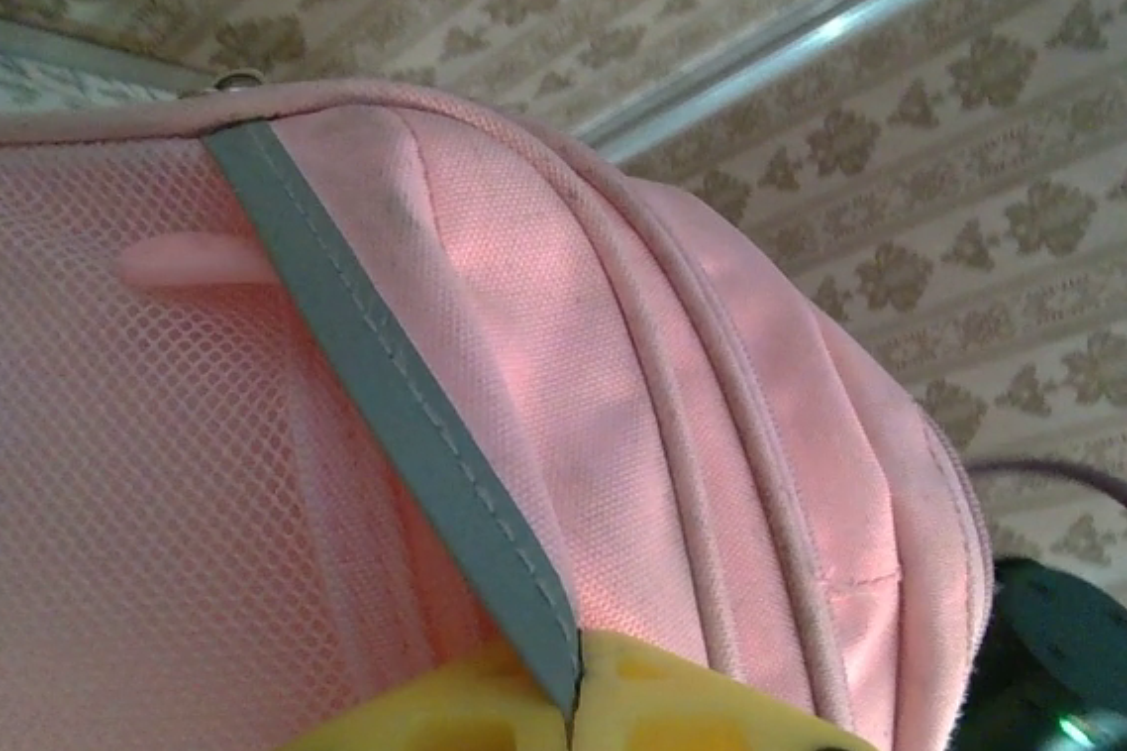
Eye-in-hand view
- the thin grey strip near x=393, y=387 len (cm): 6.7
